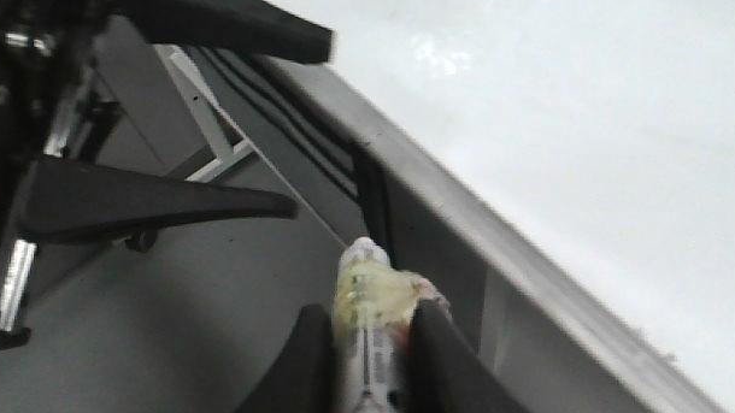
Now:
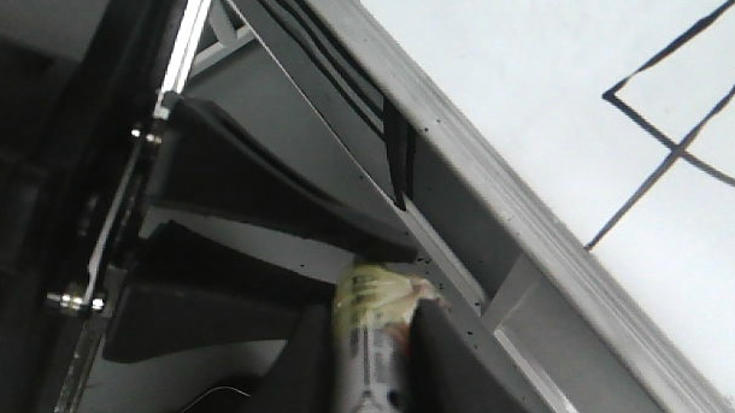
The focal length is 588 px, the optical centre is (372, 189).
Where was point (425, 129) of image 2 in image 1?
[368, 143]
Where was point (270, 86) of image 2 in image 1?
hidden
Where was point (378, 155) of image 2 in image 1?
[360, 226]
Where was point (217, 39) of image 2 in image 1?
[215, 156]
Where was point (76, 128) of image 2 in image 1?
moved
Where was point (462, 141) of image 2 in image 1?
[398, 148]
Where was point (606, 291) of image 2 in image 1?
[526, 254]
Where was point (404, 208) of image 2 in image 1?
hidden
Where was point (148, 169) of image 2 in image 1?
moved
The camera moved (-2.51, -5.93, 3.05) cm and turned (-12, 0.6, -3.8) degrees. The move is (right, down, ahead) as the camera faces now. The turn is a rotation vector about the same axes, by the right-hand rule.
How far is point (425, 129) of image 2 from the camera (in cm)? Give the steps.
Match in image 1: (368, 143)
Lens distortion: small
Corrected for the turn = (368, 143) rotated by (12, -0.6, 3.8) degrees = (369, 15)
Parallax in y = 15 - 129 = -114 px
Pixels from centre = 15 - 189 = -174 px
Depth = (focal length * move down - pixels from centre * move ahead) / parallax = (588 * (-5.93) - (-174) * 3.05) / (-114) = (-3486.84 - (-530.7)) / (-114) = -2956.14 / (-114) = 25.9 cm
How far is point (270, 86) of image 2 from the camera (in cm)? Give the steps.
Match in image 1: hidden, so can't triangulate
Depth ≈ 131.9 cm
